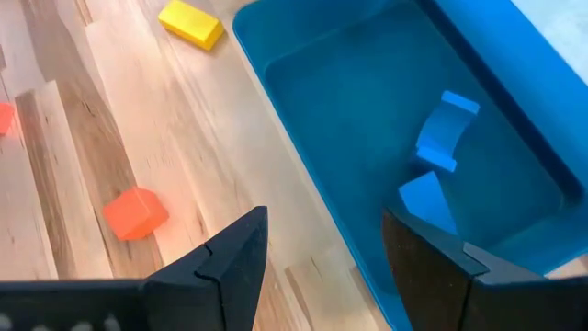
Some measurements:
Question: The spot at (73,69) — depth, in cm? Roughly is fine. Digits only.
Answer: 31

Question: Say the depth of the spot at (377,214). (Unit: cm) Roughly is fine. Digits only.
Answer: 25

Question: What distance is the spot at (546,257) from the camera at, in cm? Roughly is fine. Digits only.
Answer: 18

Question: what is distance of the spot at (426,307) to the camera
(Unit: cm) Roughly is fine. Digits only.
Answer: 7

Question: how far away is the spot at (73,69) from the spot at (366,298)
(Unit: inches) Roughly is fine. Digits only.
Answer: 14

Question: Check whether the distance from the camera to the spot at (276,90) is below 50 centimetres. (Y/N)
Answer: Y

